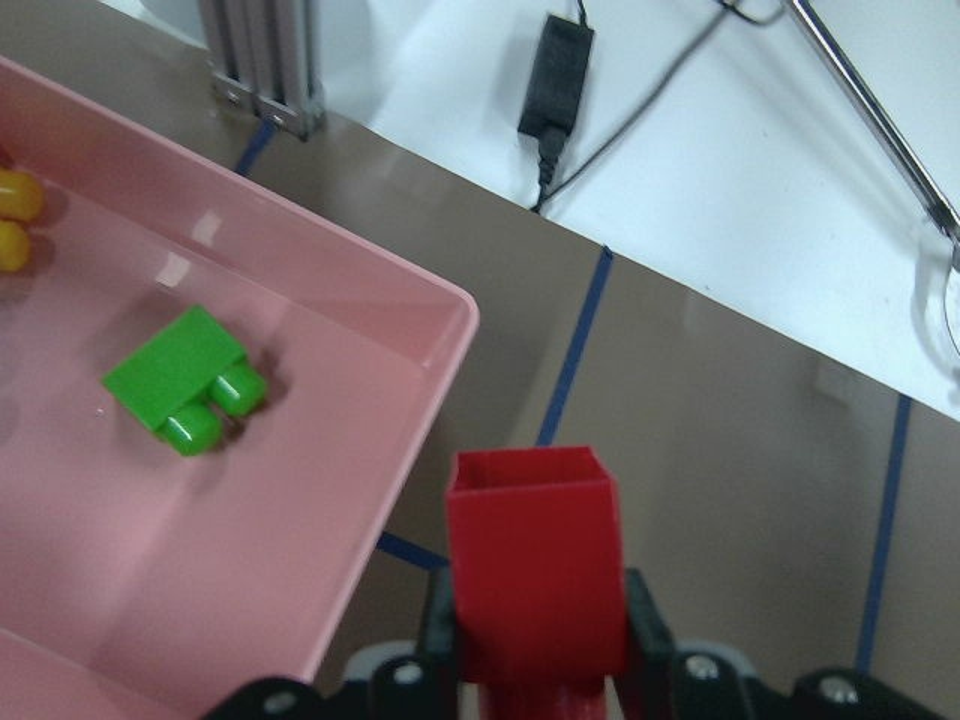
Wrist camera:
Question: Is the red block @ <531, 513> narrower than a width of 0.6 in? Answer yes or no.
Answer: No.

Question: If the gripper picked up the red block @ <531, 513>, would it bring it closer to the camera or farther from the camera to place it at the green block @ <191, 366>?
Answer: farther

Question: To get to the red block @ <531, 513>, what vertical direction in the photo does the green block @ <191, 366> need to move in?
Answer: down

